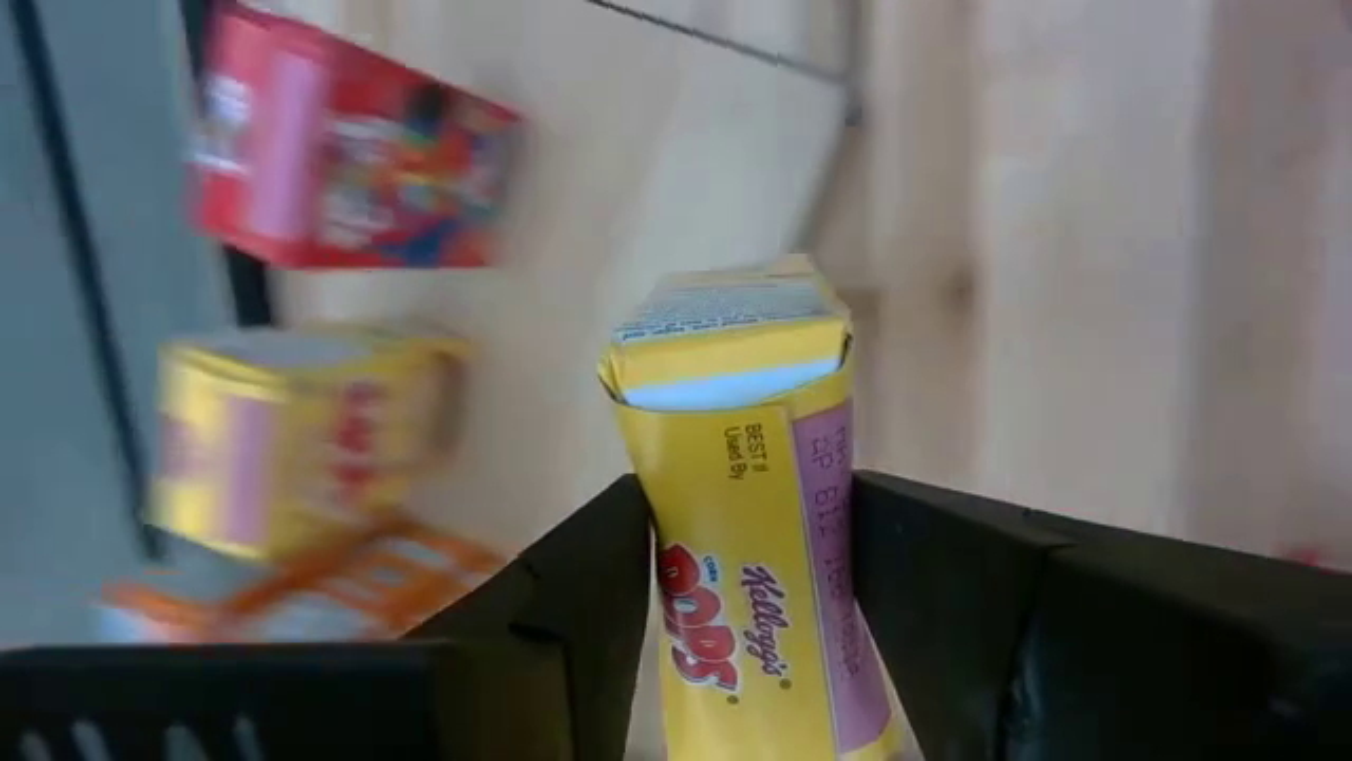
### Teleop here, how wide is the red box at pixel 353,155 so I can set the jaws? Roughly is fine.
7 centimetres or so.

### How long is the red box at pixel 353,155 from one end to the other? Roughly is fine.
Probably 12 centimetres.

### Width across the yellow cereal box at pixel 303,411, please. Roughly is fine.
I'd estimate 9 centimetres.

